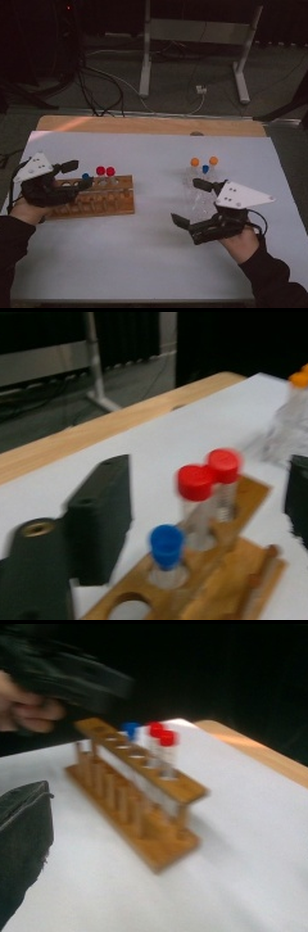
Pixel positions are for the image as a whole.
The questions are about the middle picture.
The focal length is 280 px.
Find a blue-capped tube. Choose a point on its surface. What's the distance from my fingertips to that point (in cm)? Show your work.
Where the fingertips would meet: pixel (207, 485), depth ≈ 11.4 cm
Blue-capped tube: pixel (167, 546), depth ≈ 12.4 cm
Forward = object depth − fingertip depth = 12.4 − 11.4 = 1.0 cm
Right of the fingertips ≈ -1.7 cm
Down from the fingertips ≈ 2.8 cm
Total distance = √(forward² + right² + down²) = √(1.0² + (-1.7)² + 2.8²) = 3.4 cm
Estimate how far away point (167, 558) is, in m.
0.122
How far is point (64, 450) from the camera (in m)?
0.417
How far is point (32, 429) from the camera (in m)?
1.593
